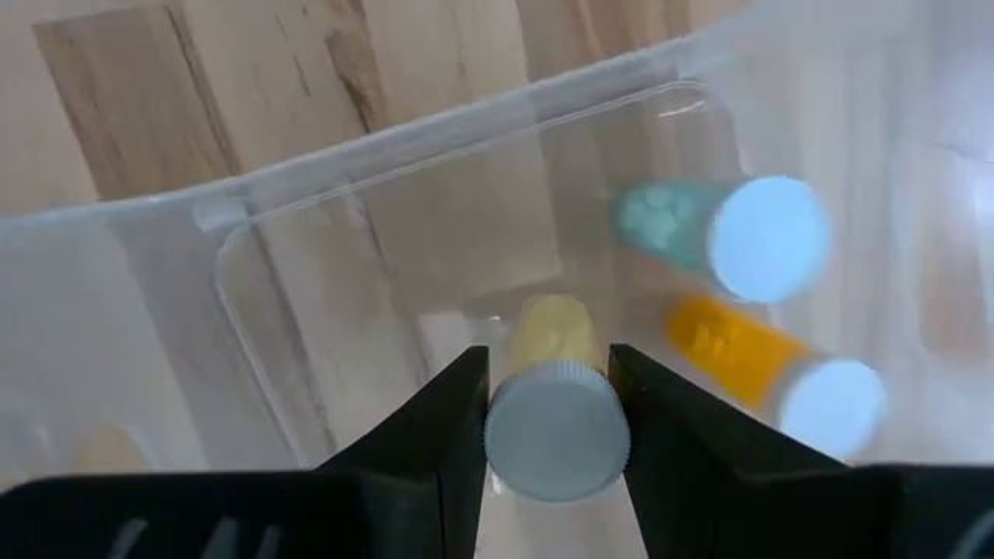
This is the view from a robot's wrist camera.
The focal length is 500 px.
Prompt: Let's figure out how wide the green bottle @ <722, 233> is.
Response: 2.3 centimeters.

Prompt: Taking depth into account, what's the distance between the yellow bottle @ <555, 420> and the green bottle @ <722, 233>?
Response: 5.1 centimeters.

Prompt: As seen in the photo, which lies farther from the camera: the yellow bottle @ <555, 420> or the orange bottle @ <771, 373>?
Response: The orange bottle.

